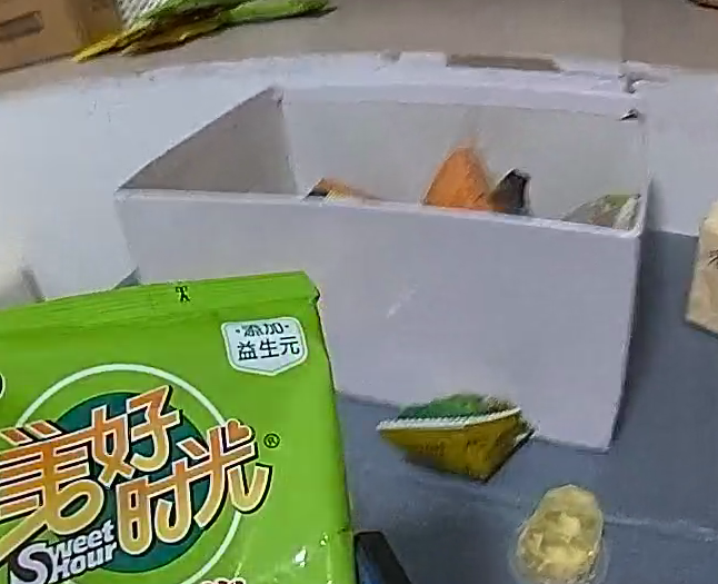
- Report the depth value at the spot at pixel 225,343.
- 11.1 cm
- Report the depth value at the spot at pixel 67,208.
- 77.9 cm
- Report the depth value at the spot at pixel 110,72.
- 67.1 cm
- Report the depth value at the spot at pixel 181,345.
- 10.9 cm
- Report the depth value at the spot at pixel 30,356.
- 9.8 cm
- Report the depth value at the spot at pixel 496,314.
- 31.1 cm
